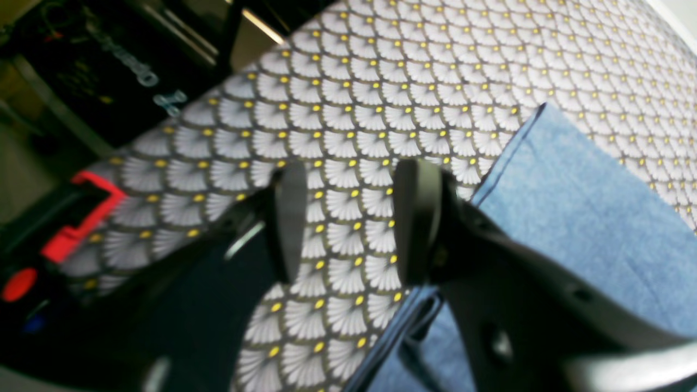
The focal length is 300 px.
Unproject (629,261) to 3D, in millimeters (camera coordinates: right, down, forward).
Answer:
(244, 55, 259)

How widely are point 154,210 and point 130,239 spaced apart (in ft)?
0.078

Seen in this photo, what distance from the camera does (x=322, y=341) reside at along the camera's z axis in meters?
0.198

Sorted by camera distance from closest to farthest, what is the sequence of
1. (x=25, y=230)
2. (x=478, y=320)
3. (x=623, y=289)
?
(x=478, y=320) < (x=25, y=230) < (x=623, y=289)

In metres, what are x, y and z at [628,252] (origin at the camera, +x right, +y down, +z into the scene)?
(0.246, 0.048, 0.262)

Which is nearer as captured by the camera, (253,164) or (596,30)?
(253,164)

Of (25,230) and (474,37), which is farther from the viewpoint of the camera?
(474,37)

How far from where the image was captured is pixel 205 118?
24.1 cm

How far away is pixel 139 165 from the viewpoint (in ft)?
0.718

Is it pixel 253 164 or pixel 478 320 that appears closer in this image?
pixel 478 320

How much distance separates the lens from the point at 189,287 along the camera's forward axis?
0.203 ft

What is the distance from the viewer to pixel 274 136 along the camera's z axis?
246mm

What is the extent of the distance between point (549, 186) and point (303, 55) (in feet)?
0.854

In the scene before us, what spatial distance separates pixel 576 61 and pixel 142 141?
17.82 inches

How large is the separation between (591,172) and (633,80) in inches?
6.52

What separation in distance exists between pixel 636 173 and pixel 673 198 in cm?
4.5

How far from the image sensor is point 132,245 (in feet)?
0.655

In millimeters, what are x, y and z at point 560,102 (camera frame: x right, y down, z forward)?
(221, -104, 315)

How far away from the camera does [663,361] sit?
43mm

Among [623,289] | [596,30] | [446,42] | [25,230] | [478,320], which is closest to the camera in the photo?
[478,320]

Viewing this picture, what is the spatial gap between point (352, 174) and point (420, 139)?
0.074 m

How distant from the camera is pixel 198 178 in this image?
0.733ft

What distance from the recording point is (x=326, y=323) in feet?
0.665
